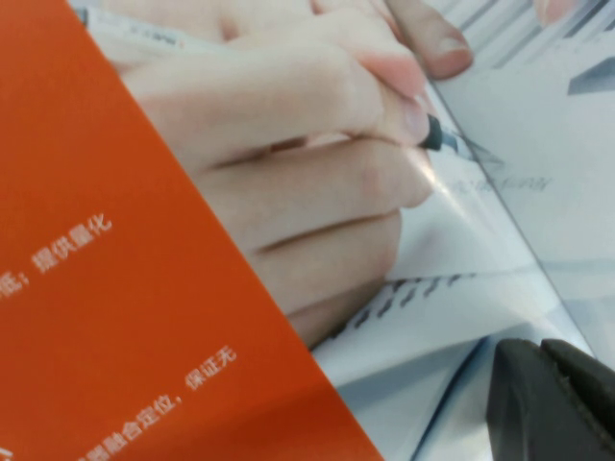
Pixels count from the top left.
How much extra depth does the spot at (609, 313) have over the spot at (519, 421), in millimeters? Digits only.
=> 26
